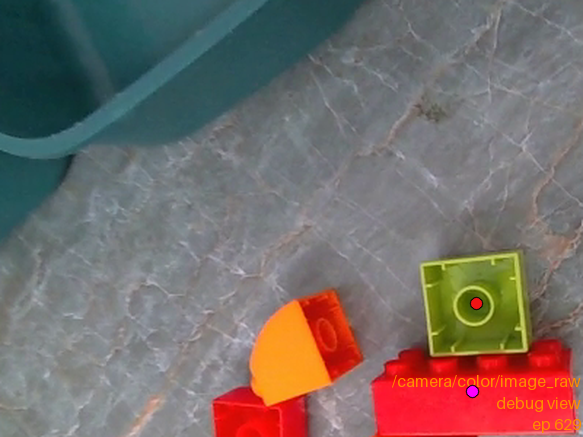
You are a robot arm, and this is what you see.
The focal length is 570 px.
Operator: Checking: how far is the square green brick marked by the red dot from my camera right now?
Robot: 18.7 cm.
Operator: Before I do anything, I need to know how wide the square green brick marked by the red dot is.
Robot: 3.3 cm.
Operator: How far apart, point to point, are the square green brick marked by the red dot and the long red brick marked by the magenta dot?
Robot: 2.9 cm.
